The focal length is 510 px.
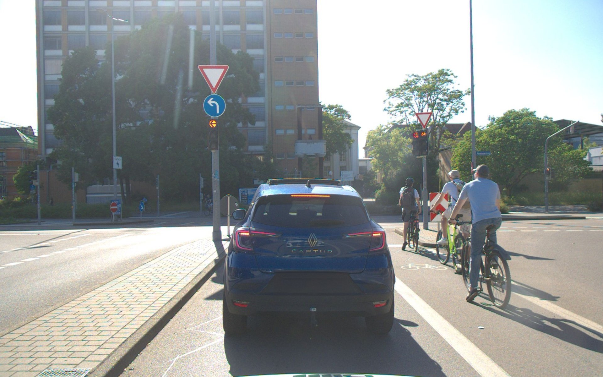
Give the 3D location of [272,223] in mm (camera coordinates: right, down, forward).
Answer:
(-334, 359, 5028)

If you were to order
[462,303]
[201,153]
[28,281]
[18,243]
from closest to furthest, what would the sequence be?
[462,303]
[28,281]
[18,243]
[201,153]

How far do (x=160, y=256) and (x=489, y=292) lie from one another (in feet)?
21.2

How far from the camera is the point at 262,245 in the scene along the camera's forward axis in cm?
491

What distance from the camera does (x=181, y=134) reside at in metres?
50.7

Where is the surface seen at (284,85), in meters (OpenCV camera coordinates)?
(-3.50, -14.87, 79.62)

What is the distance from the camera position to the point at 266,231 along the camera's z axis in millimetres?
4878

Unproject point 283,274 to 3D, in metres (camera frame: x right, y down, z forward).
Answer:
(-0.22, 0.80, 4.78)

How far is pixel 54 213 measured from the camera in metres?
46.8

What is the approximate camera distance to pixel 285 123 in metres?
79.5

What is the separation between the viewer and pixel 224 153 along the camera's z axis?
173 feet

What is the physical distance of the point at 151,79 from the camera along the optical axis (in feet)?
163

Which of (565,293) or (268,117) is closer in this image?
(565,293)

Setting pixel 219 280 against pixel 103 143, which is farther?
pixel 103 143

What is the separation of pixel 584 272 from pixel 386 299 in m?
6.16

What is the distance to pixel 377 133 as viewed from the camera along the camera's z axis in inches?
3105

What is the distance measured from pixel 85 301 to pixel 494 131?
141 ft

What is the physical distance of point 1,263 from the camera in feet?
38.8

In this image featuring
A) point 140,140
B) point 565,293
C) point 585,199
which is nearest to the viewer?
point 565,293

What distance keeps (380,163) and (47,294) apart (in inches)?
2912

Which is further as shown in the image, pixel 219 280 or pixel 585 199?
pixel 585 199

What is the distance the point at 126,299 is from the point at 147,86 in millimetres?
45894

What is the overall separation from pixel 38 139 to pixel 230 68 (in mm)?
74517
